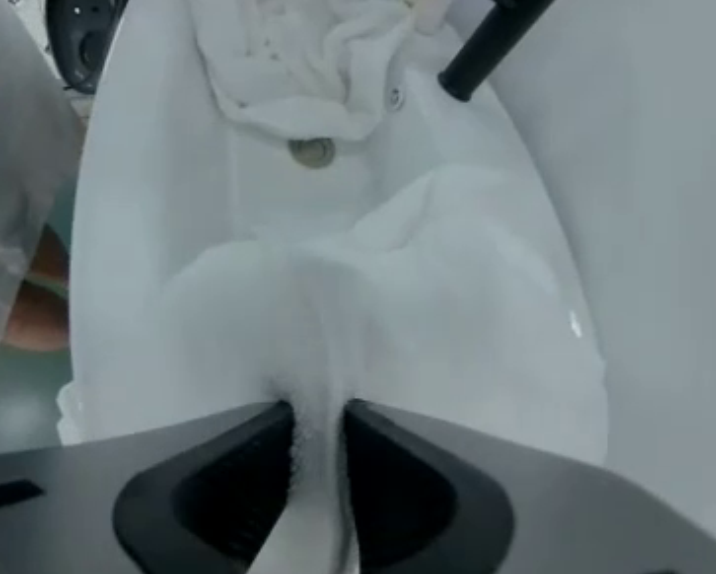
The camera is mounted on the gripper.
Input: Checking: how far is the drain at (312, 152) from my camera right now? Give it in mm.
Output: 340
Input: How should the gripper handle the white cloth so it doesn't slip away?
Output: Pinch a thick fold of it firmly and lift it slowly.
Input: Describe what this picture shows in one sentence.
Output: A gripper with dark jaws holds part of a white cloth over a white basin, with more white fabric lying at the far end.
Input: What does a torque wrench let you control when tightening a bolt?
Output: How much twisting force is applied
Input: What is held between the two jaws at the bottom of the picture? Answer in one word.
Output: Cloth
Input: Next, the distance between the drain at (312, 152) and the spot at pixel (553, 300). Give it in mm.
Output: 308
